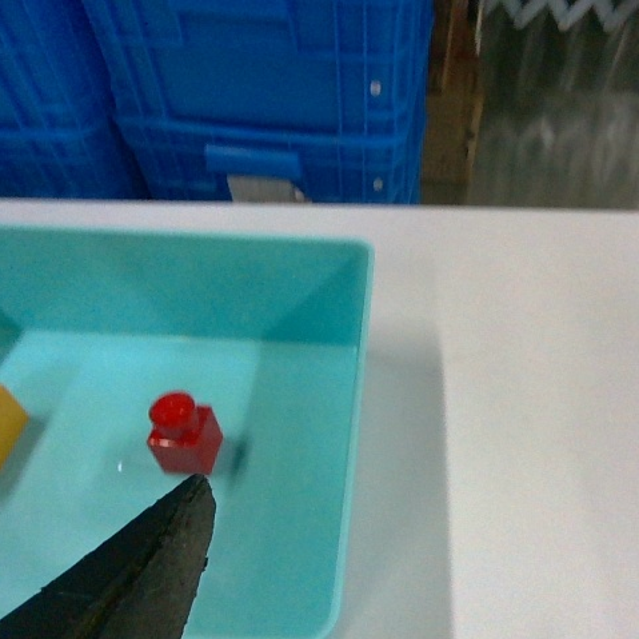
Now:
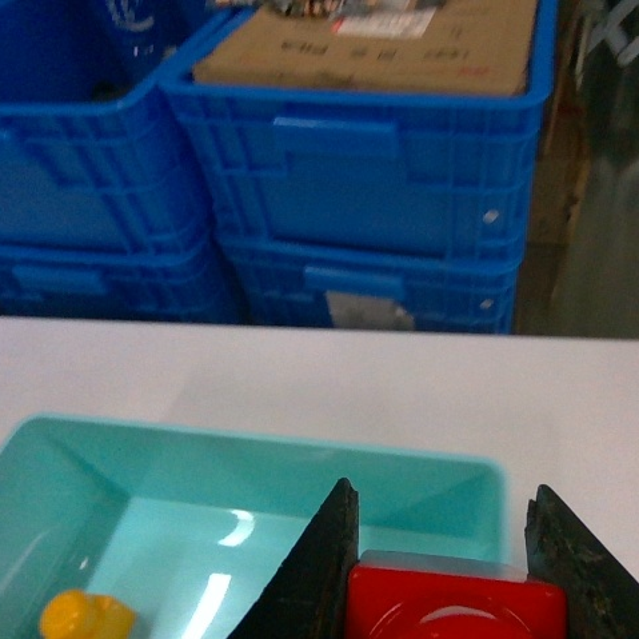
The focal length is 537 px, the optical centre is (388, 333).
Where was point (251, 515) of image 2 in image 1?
[148, 339]
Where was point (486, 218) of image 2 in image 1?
[371, 89]
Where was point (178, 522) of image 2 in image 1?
[73, 348]
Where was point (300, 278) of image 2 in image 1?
[202, 162]
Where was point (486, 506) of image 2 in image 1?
[361, 293]
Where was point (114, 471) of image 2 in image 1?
[5, 294]
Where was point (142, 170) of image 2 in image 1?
[30, 26]
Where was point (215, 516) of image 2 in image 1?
[112, 342]
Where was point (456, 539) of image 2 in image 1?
[341, 347]
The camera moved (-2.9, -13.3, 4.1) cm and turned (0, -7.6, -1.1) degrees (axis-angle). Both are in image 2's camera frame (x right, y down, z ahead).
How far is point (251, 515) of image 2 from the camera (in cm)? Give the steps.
Match in image 1: (148, 339)
Lens distortion: small
Corrected for the turn = (148, 339) rotated by (0, 7.6, 1.1) degrees = (229, 335)
Shift in y = 335 - 515 = -180 px
Pixels from centre = 335 - 333 = 2 px
Depth = (focal length * move down - pixels from centre * move ahead) / shift = (537 * (-13.3) - 2 * 4.1) / (-180) = (-7142.1 - 8.2) / (-180) = -7150.3 / (-180) = 39.7 cm
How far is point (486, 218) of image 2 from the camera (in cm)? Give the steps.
Match in image 1: (371, 89)
Lens distortion: small
Corrected for the turn = (371, 89) rotated by (0, 7.6, 1.1) degrees = (447, 88)
Shift in y = 88 - 218 = -130 px
Pixels from centre = 88 - 333 = -245 px
Depth = (focal length * move down - pixels from centre * move ahead) / shift = (537 * (-13.3) - (-245) * 4.1) / (-130) = (-7142.1 - (-1004.5)) / (-130) = -6137.6 / (-130) = 47.2 cm
